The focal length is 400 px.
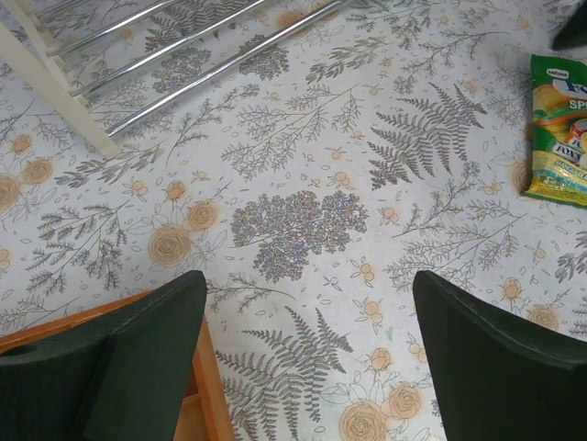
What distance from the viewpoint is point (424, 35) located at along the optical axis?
1.466 ft

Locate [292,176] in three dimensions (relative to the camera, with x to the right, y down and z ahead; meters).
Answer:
(-0.001, -0.043, 0.397)

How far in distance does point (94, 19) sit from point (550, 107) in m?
0.513

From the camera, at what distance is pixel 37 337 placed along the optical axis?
31.2 centimetres

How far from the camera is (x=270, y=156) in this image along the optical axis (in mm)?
405

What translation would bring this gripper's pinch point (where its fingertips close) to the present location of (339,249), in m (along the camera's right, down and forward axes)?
(0.037, 0.007, 0.222)

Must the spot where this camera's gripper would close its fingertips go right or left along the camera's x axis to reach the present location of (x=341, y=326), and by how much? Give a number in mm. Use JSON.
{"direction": "right", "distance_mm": 36}

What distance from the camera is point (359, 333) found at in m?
0.347

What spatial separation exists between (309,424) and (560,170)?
0.327m

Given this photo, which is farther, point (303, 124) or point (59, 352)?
point (303, 124)

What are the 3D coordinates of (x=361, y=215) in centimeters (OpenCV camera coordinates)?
(6.7, -0.5, 38.1)

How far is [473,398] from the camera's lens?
0.092 m

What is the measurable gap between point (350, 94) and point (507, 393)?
390mm

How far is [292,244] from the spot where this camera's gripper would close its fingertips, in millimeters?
226

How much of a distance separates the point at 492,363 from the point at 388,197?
0.313 meters

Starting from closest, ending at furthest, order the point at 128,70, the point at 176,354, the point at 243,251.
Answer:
the point at 176,354
the point at 243,251
the point at 128,70

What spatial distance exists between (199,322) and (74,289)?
0.287 metres

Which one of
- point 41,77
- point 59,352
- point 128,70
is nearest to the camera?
point 59,352

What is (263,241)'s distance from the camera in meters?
0.377

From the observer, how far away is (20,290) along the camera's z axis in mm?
373

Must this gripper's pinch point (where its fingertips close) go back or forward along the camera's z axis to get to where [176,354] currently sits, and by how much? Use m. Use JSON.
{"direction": "back", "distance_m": 0.032}

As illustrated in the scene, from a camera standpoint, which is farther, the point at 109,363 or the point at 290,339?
the point at 290,339

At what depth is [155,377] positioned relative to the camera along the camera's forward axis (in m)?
0.102

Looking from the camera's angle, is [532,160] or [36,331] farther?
[532,160]

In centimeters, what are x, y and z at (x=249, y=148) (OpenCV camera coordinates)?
(-4.5, -7.4, 40.9)

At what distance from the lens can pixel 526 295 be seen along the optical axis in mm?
350

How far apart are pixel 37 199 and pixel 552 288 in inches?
19.80
